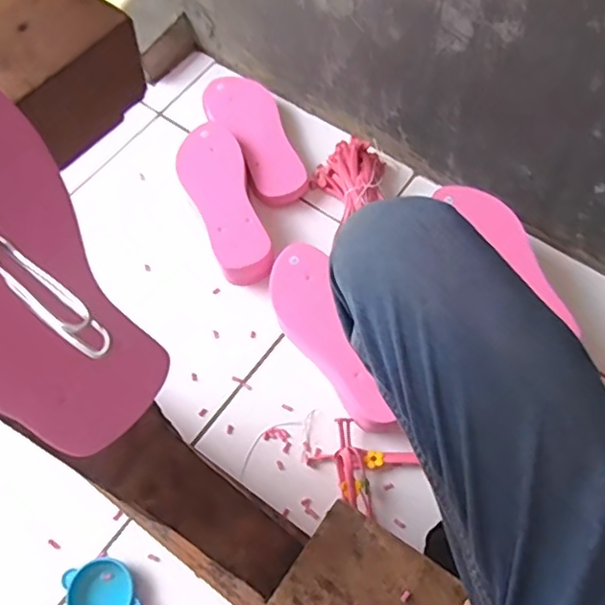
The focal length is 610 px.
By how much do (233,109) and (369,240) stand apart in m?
0.549

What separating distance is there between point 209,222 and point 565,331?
497 millimetres

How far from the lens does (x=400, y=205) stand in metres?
0.433

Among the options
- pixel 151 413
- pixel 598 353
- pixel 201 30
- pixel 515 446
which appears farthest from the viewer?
pixel 201 30

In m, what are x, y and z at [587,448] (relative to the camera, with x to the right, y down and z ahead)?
(0.181, 0.093, 0.384)

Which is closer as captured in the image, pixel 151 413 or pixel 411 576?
pixel 151 413

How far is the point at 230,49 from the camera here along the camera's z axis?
0.957 m

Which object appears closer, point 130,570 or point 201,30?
point 130,570

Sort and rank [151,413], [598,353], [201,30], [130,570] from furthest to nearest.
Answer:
[201,30] → [598,353] → [130,570] → [151,413]

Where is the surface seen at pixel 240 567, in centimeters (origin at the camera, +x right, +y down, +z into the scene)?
(-5.5, 23.5, 53.8)

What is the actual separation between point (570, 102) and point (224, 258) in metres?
0.437

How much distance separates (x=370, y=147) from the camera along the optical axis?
2.876ft

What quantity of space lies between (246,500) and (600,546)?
0.283m

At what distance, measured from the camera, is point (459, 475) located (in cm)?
41.3

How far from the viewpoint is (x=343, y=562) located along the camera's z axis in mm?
573

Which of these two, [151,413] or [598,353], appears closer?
[151,413]

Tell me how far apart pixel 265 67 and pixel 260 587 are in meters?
0.729

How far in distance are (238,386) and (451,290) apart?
0.409m

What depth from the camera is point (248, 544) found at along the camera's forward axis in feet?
1.767

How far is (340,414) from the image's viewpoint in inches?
28.44

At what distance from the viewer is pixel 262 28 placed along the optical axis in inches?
34.28

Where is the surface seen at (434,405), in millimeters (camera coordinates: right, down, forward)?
(90, 70, 410)

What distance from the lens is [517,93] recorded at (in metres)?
0.681
